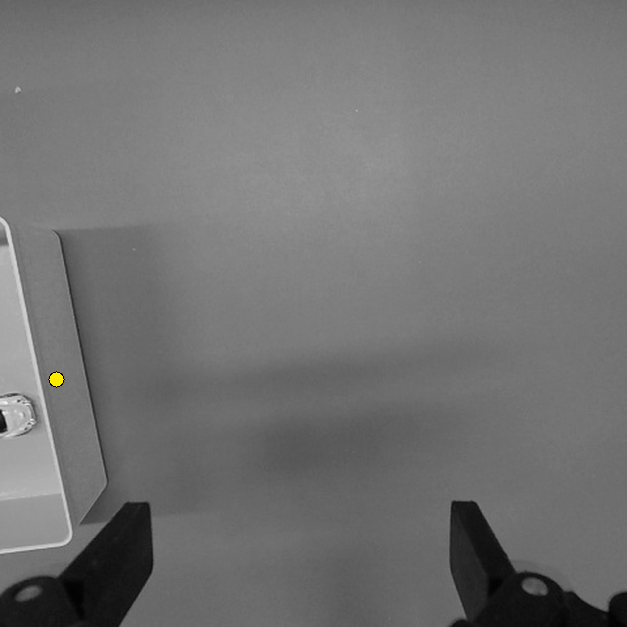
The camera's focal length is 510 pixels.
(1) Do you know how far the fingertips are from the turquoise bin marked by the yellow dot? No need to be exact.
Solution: 42 cm
